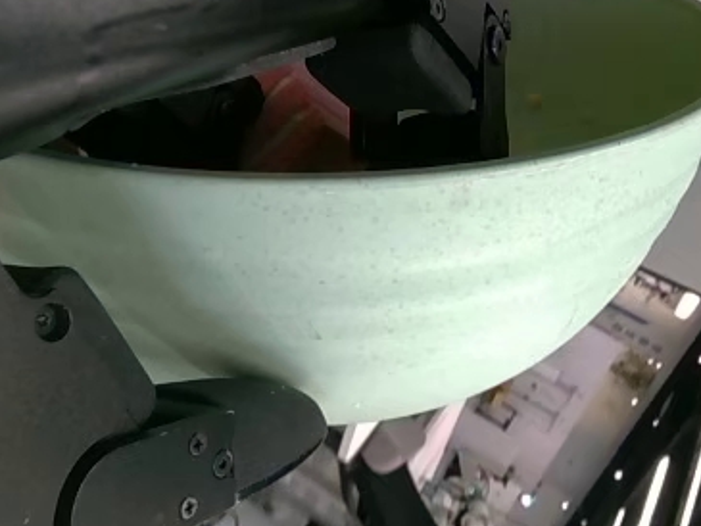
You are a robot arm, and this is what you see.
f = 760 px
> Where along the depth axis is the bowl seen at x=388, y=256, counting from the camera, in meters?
0.098 meters
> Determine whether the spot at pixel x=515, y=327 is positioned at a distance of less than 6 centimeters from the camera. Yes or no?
no
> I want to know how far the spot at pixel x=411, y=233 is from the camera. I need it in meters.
0.096 meters
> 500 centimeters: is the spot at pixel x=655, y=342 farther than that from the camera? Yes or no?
yes
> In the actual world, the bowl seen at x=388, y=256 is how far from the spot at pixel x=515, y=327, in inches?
1.1 inches
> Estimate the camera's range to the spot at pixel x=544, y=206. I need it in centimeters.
9.8 centimeters
